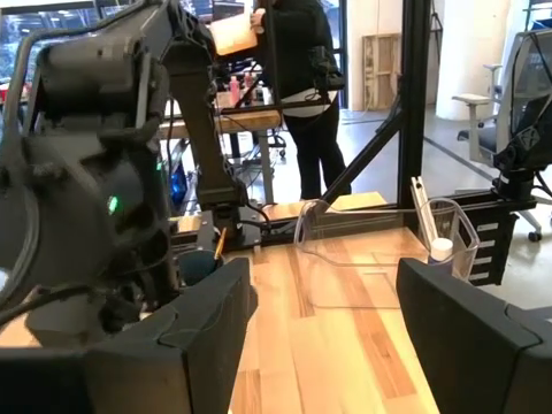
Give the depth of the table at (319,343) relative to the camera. Approximately 496 millimetres
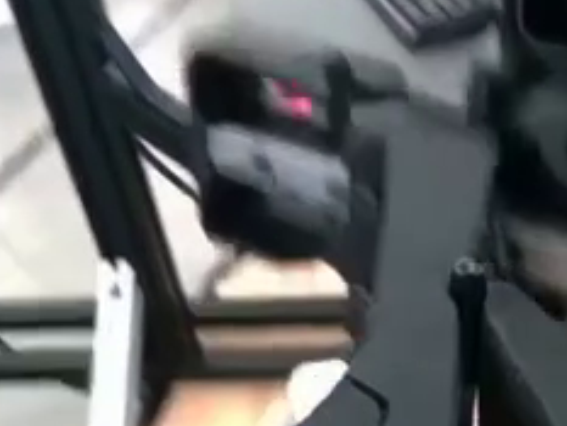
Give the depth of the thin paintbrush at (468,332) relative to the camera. Approximately 90 millimetres
